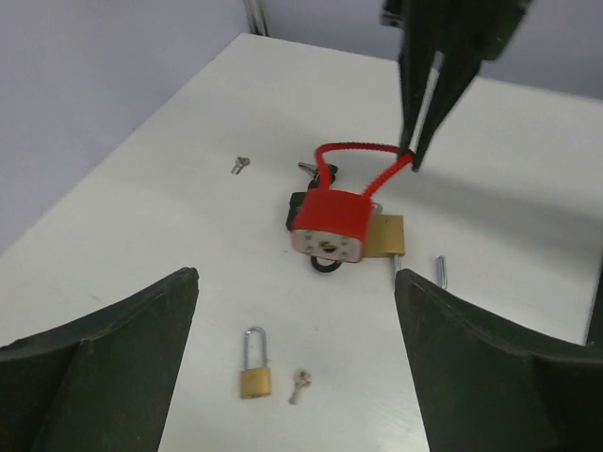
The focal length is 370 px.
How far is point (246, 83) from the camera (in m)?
0.672
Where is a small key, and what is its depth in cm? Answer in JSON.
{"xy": [302, 376], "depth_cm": 37.1}
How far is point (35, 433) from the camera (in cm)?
6.3
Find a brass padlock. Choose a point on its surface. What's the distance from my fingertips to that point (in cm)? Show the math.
Where the fingertips would meet: pixel (294, 276), depth ≈ 14.9 cm
Brass padlock: pixel (256, 381), depth ≈ 36.5 cm
Ahead = object depth - fingertip depth = 36.5 - 14.9 = 21.6 cm
Right of the fingertips ≈ -4.3 cm
Down from the fingertips ≈ 13.3 cm
Distance = √(ahead² + right² + down²) = √(21.6² + (-4.3)² + 13.3²) = 25.7 cm
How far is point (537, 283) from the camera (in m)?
0.385
